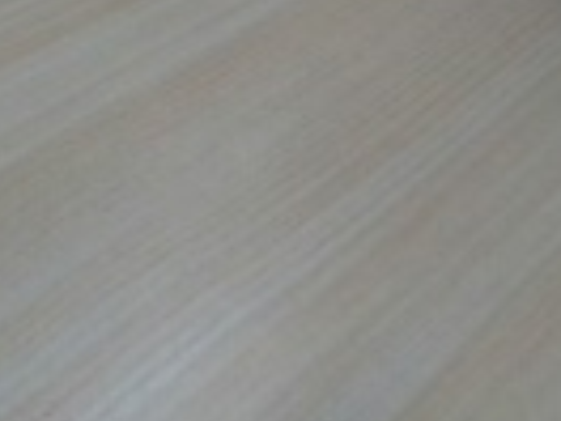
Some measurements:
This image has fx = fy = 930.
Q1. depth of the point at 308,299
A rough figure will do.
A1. ~16 centimetres

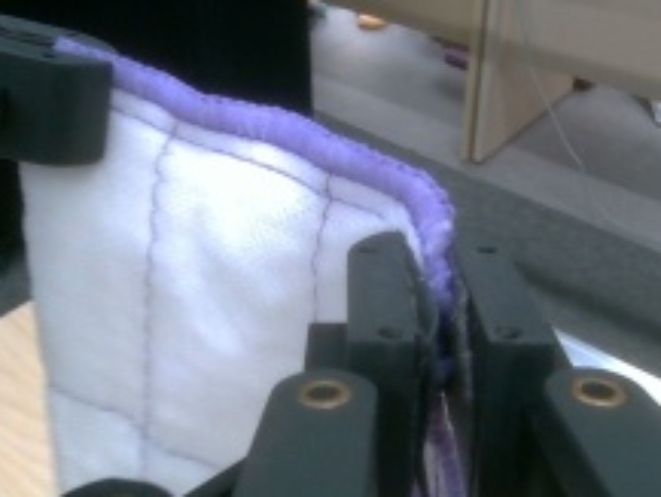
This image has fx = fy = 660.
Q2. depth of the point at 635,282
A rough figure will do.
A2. ~143 centimetres

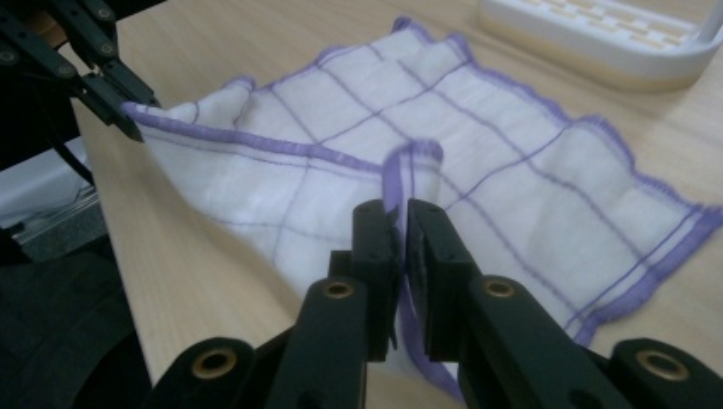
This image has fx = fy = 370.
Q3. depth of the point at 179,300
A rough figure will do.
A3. ~19 centimetres

